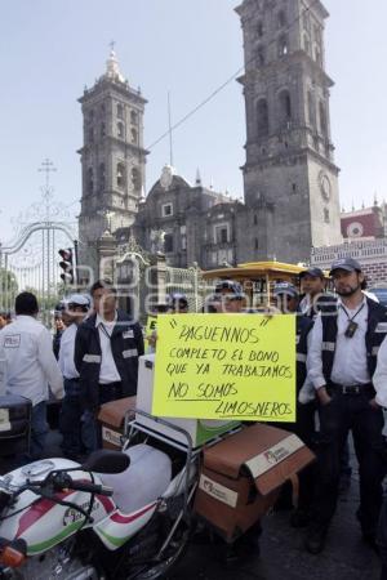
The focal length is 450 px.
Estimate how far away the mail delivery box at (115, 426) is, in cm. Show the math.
Edges: (121, 398), (115, 449)
Actual span ≈ 35.1 cm
Apparent span = √((121 − 115)² + (449 − 398)²) = 51 px
Depth = focal length × actual span ÷ apparent span = 450 × 35.1 ÷ 51 = 309.7 cm
